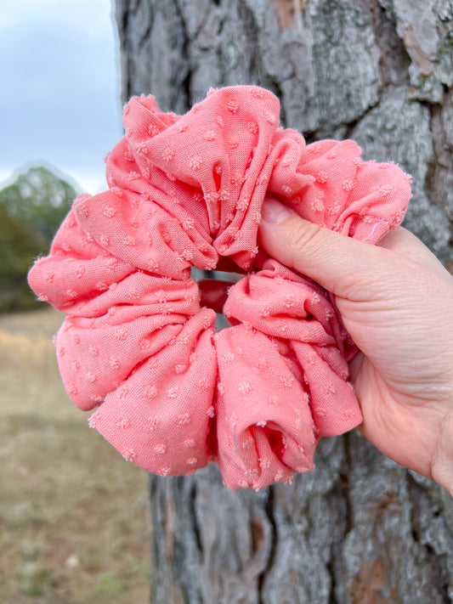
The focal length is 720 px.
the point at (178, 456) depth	28.0 centimeters.
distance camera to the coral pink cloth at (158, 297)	27.9 centimeters.
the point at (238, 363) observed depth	27.0 centimeters.
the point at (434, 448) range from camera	30.3 centimeters.
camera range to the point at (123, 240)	27.6 centimeters.
